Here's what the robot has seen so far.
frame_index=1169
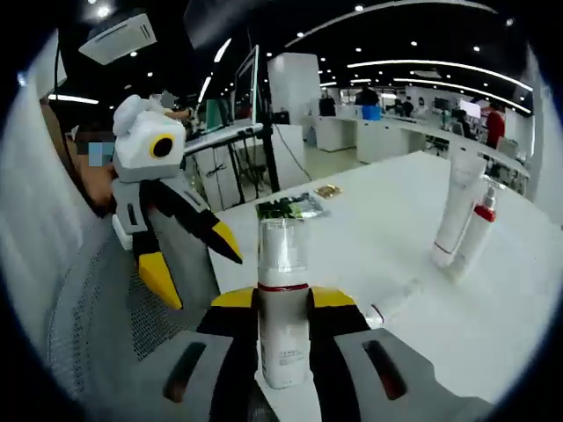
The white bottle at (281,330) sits nine centimetres from the camera.
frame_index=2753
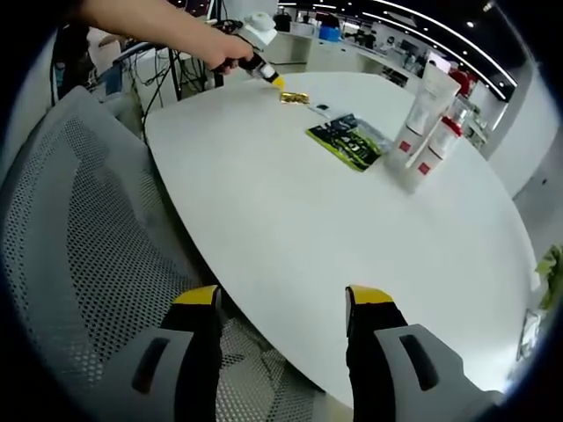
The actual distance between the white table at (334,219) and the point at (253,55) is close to thirty-three centimetres.
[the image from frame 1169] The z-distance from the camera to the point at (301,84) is three hundred seventy-nine centimetres.
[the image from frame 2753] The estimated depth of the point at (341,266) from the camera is seventeen centimetres.
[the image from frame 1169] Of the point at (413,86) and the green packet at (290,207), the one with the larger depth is the point at (413,86).
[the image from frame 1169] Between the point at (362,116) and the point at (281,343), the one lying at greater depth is the point at (362,116).
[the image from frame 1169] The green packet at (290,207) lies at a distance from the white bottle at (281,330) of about thirty-six centimetres.
